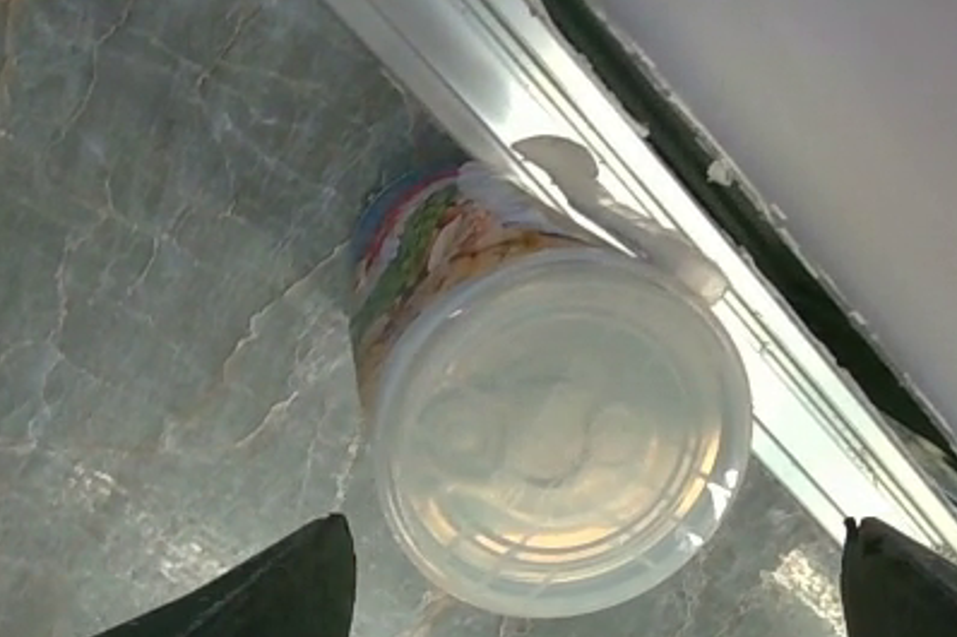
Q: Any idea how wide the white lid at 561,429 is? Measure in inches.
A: Something like 2.5 inches.
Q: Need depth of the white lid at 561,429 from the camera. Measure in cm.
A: Maybe 15.8 centimetres.
